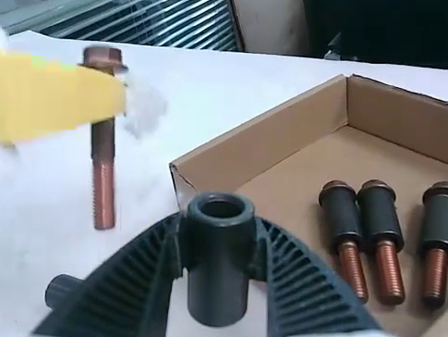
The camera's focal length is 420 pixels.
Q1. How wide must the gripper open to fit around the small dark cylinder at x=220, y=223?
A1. 18 mm

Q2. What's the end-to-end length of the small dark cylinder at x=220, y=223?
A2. 40 mm

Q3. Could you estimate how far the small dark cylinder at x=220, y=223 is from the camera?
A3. 111 mm

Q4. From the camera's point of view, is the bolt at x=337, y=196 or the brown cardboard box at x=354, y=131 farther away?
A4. The brown cardboard box

